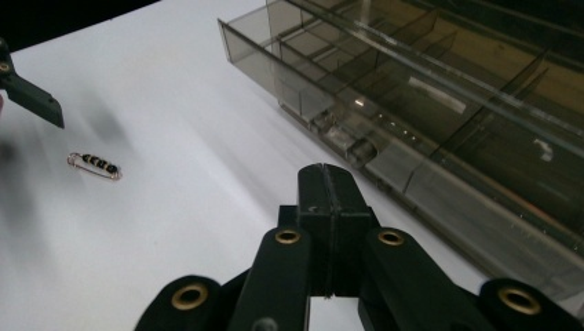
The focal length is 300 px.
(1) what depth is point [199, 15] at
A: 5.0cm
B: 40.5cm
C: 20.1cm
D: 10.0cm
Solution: B
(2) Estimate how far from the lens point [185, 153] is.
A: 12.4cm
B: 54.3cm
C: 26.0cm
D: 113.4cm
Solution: C
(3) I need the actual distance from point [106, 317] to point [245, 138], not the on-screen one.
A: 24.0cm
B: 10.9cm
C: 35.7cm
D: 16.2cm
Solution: D
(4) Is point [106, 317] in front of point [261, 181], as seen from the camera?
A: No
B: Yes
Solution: B
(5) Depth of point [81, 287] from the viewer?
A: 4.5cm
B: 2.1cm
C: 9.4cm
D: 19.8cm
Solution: D
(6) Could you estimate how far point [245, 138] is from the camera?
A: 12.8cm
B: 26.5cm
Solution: B
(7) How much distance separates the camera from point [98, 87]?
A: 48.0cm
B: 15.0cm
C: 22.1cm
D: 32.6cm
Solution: D
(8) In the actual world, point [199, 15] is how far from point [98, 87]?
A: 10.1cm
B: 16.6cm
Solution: B
